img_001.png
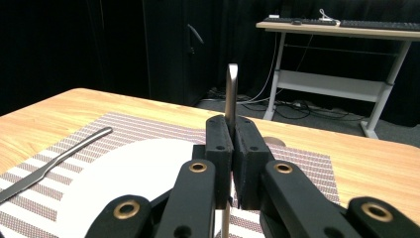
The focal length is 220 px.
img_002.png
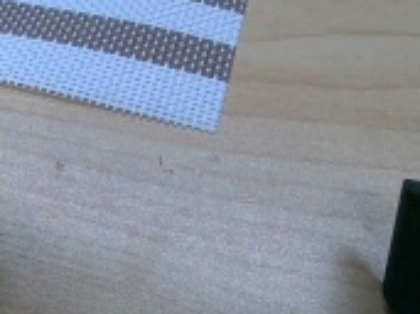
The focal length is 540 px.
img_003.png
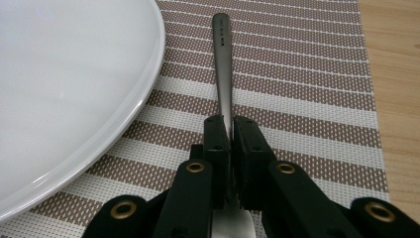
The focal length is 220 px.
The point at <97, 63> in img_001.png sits 1.4m from the camera.
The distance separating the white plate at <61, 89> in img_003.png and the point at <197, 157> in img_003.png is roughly 0.1m.
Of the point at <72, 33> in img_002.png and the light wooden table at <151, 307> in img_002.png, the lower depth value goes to the light wooden table at <151, 307> in img_002.png.
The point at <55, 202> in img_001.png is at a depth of 0.3m.
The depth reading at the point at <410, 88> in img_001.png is 1.6m.
